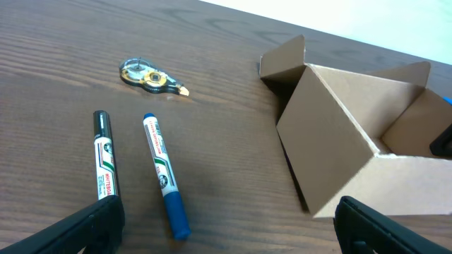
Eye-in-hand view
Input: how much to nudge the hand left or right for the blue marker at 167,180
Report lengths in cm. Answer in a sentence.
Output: In the left-right direction, the blue marker at 167,180 is displaced from the claw by 5.6cm to the left.
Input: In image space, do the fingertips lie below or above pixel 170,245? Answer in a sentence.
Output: In the camera image, the fingertips are above pixel 170,245.
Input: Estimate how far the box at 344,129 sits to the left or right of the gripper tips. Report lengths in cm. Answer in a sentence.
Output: Lining my fingers up with the box at 344,129 takes a sideways move of 9.9cm to the right.
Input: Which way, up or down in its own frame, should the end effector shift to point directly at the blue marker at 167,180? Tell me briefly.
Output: Move down.
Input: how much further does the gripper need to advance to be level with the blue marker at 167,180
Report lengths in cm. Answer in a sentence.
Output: Counting only the direction the gripper points, the blue marker at 167,180 is ahead of the jaw tips by 9.9cm.
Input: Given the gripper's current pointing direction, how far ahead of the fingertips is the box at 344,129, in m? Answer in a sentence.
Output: The along-axis distance from the fingertips to the box at 344,129 works out to 0.102m.
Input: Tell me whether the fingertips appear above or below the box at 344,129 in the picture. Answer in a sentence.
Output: In the picture, the fingertips are below the box at 344,129.
